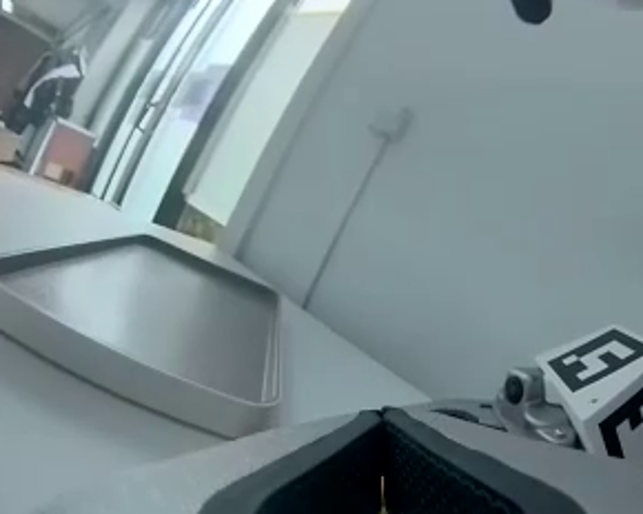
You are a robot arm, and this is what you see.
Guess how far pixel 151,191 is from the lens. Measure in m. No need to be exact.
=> 1.98 m
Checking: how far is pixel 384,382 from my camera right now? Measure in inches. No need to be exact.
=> 19 in
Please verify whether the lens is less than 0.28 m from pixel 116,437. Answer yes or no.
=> Yes
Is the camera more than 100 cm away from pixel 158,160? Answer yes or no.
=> Yes
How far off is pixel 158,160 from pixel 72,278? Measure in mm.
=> 2022 mm
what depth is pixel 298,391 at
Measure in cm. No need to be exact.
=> 35 cm
